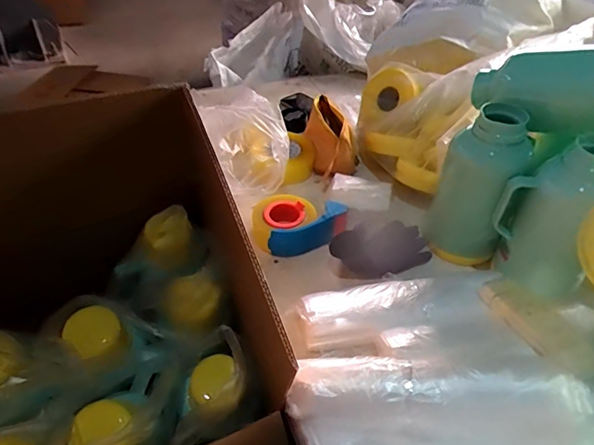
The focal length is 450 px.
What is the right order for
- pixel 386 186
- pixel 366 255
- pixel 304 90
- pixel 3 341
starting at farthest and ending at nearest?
1. pixel 304 90
2. pixel 386 186
3. pixel 366 255
4. pixel 3 341

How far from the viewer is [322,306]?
653 mm

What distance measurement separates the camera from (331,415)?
543 mm

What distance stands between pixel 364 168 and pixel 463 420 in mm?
624

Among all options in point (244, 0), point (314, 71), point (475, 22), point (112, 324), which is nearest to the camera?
point (112, 324)

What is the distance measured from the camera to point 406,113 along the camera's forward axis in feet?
3.012

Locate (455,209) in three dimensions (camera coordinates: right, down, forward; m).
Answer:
(0.279, -0.023, 0.786)

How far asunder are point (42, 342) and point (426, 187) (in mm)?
678

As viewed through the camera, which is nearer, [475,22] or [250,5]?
[475,22]

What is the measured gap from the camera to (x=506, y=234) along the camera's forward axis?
0.710 metres

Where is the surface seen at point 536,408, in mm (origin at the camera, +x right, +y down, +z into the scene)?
(278, 216, 518)

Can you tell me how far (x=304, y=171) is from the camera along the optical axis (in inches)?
39.38

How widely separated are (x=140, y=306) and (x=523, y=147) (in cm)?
64.2

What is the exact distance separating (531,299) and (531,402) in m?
0.172

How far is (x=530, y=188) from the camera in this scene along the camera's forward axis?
0.659 m

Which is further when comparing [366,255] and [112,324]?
[366,255]

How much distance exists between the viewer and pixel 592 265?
21.90 inches

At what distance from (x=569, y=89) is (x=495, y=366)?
398 millimetres

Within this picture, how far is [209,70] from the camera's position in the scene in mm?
1327

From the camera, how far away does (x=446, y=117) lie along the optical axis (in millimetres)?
880

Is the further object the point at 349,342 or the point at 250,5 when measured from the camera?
the point at 250,5

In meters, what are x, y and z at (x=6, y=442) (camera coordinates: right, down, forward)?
(-0.352, 0.267, 0.542)

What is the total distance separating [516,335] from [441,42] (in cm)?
72.1
